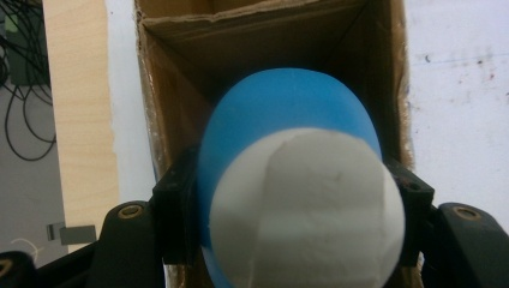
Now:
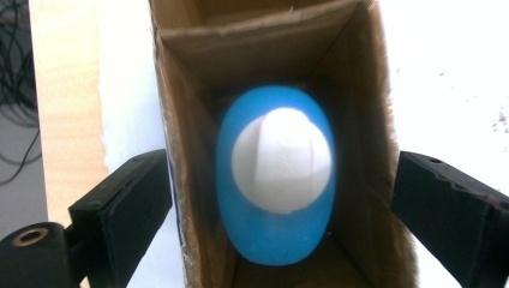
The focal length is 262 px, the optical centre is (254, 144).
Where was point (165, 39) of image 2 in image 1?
[149, 28]
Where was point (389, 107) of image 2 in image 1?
[406, 111]
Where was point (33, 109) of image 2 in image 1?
hidden
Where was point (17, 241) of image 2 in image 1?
on the gripper
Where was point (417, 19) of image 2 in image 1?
out of view
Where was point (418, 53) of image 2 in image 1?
[454, 38]
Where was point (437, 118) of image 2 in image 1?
[471, 113]
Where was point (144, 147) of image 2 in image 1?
hidden
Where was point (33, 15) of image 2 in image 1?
out of view
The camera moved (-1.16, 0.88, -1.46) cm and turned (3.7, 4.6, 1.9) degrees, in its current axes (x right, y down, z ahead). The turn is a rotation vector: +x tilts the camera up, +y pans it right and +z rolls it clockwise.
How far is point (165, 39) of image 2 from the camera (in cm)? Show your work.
Match in image 1: (149, 28)
Lens distortion: small
Without the rotation = (149, 28) rotated by (-3.7, -4.6, -1.9) degrees = (123, 48)
Parallax in x = 123 - 165 = -42 px
Pixels from centre = 123 - 254 = -131 px
Depth = (focal length * move right - pixels from centre * move ahead) / parallax = (262 * (-1.16) - (-131) * (-1.46)) / (-42) = (-303.92 - 191.26) / (-42) = -495.18 / (-42) = 11.8 cm
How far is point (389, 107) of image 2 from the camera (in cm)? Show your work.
Match in image 1: (406, 111)
Lens distortion: small
Without the rotation = (406, 111) rotated by (-3.7, -4.6, -1.9) degrees = (377, 125)
Parallax in y = 125 - 107 = 18 px
Pixels from centre = 125 - 144 = -19 px
Depth = (focal length * move down - pixels from centre * move ahead) / parallax = (262 * 0.88 - (-19) * (-1.46)) / 18 = (230.56 - 27.74) / 18 = 202.82 / 18 = 11.3 cm
